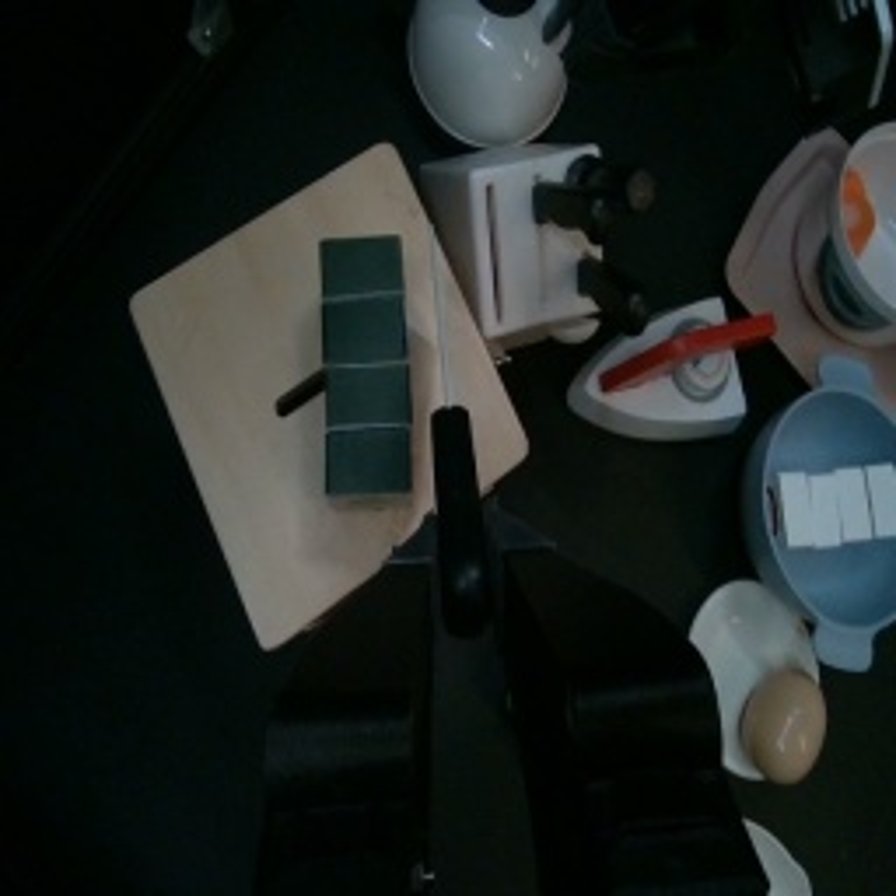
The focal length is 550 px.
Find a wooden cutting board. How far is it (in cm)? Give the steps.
Position in the image: (229, 351)
Edge pixels: (186, 459), (473, 328)
Apparent span = sqrt((473 - 186)^2 + (459 - 328)^2) = 315 px
Real span ≈ 14.4 cm
Distance from the camera = focal length * real span / apparent span = 550 * 14.4 / 315 = 25.1 cm
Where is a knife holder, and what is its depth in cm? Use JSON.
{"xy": [530, 229], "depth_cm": 27.6}
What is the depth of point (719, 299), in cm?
38.7
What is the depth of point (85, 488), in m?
0.353
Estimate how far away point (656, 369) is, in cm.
34.1
